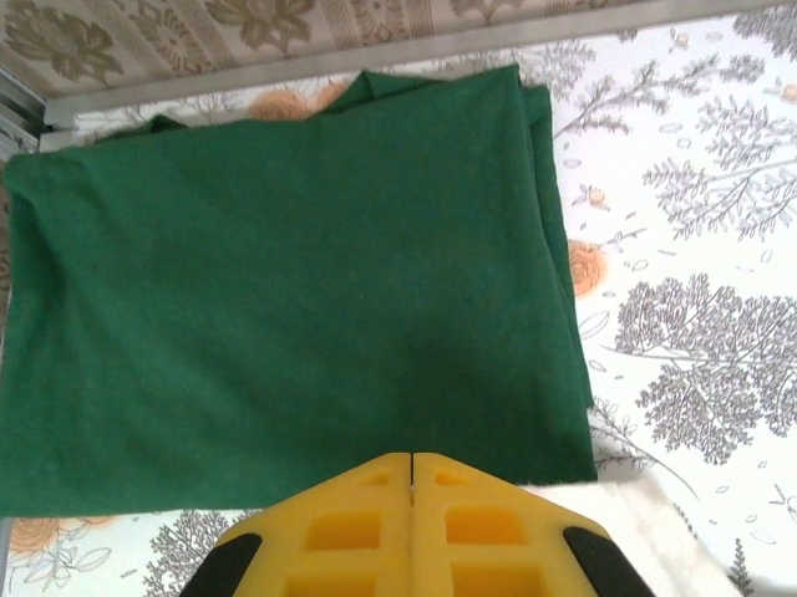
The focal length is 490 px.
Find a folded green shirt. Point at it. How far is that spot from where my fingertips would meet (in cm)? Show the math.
Where the fingertips would meet: pixel (412, 476), depth ≈ 9.4 cm
Folded green shirt: pixel (287, 286), depth ≈ 25.2 cm
Forward = object depth − fingertip depth = 25.2 − 9.4 = 15.8 cm
Right of the fingertips ≈ -6.2 cm
Down from the fingertips ≈ -4.1 cm
Distance = √(forward² + right² + down²) = √(15.8² + (-6.2)² + (-4.1)²) = 17.5 cm
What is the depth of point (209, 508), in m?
0.239
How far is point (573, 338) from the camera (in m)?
0.229
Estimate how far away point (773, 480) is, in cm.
21.5
